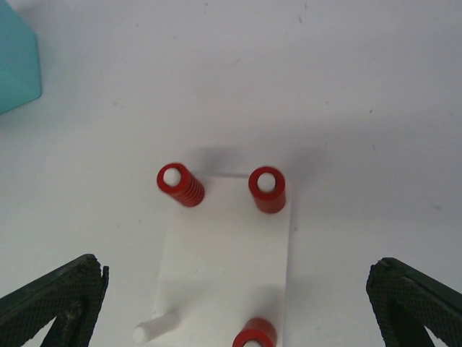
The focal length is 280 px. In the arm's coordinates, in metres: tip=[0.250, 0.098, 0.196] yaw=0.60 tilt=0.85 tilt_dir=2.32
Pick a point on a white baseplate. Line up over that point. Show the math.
White baseplate: at (221, 277)
Spot straight below the gripper: (265, 280)
Offset right in the image: about -0.040 m
Offset up in the image: about 0.003 m
Image right, in the arm's axes = (cos(yaw), sin(yaw)) = (cos(0.60), sin(0.60)) = (0.825, 0.565)
Image up, in the arm's axes = (-sin(yaw), cos(yaw)) = (-0.565, 0.825)
Move = offset right * image right + offset up * image up = -0.040 * (0.825, 0.565) + 0.003 * (-0.565, 0.825) = (-0.035, -0.020) m
New position = tip + move = (0.250, 0.098) + (-0.035, -0.020) = (0.215, 0.078) m
Length of the move = sqrt((-0.035)^2 + (-0.020)^2) = 0.040 m
Lined up already (within 0.02 m)? 0.040 >= 0.02, so no
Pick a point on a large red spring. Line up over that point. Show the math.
Large red spring: at (267, 182)
Spot straight below the gripper: (265, 280)
Offset right in the image: about 0.009 m
Offset up in the image: about 0.072 m
Image right, in the arm's axes = (cos(yaw), sin(yaw)) = (cos(0.60), sin(0.60)) = (0.825, 0.565)
Image up, in the arm's axes = (-sin(yaw), cos(yaw)) = (-0.565, 0.825)
Move = offset right * image right + offset up * image up = 0.009 * (0.825, 0.565) + 0.072 * (-0.565, 0.825) = (-0.033, 0.064) m
New position = tip + move = (0.250, 0.098) + (-0.033, 0.064) = (0.217, 0.162) m
Length of the move = sqrt((-0.033)^2 + 0.064^2) = 0.072 m
Lined up already (within 0.02 m)? 0.072 >= 0.02, so no
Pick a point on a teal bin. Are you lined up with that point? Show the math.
Teal bin: at (19, 66)
Spot straight below the gripper: (265, 280)
Offset right in the image: about -0.306 m
Offset up in the image: about 0.266 m
Image right, in the arm's axes = (cos(yaw), sin(yaw)) = (cos(0.60), sin(0.60)) = (0.825, 0.565)
Image up, in the arm's axes = (-sin(yaw), cos(yaw)) = (-0.565, 0.825)
Move = offset right * image right + offset up * image up = -0.306 * (0.825, 0.565) + 0.266 * (-0.565, 0.825) = (-0.403, 0.047) m
New position = tip + move = (0.250, 0.098) + (-0.403, 0.047) = (-0.153, 0.145) m
Length of the move = sqrt((-0.403)^2 + 0.047^2) = 0.406 m
Lined up (within 0.02 m)? 0.406 >= 0.02, so no
